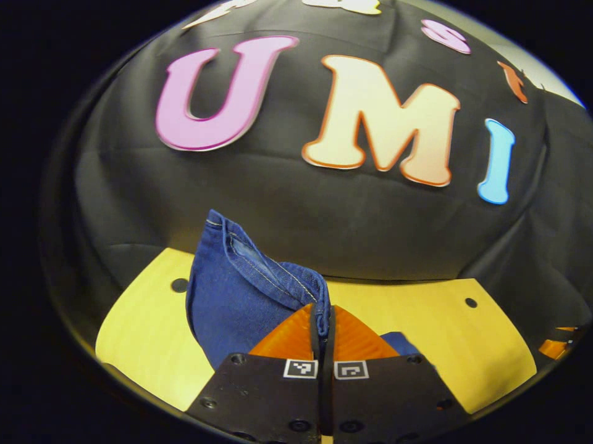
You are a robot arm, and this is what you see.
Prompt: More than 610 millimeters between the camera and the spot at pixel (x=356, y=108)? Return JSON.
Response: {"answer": false}

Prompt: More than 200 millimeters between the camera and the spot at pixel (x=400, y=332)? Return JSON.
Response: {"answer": true}

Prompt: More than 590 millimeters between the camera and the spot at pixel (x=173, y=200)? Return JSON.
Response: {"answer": false}

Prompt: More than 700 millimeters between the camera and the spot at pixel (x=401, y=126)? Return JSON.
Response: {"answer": false}

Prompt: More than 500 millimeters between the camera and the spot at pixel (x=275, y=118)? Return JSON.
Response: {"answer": false}

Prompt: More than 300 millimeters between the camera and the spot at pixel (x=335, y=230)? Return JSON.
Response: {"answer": true}

